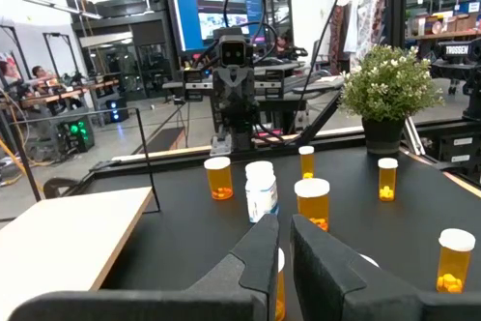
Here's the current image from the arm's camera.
Suppose a detector swapped the horizontal pixel positions of the round white cap seen at (457,240) and the white bottle seen at (262,189), with x growing rightward. Would the x-value it gives the white bottle seen at (262,189) be too small or too large?
Answer:
Too large
To nudge the round white cap seen at (457,240) with the gripper, which way should the gripper head, left or right, from the camera's view?
Answer:
Right
If the white bottle seen at (262,189) and the round white cap seen at (457,240) were slid sideways until both sat on one line of sight from the camera, which would block the view of the other, the round white cap seen at (457,240) or the white bottle seen at (262,189)?
Answer:
The round white cap
If the image were displayed upside down on a monitor, which of the round white cap seen at (457,240) or the white bottle seen at (262,189) would a viewer see further down the screen?
Answer:
The white bottle
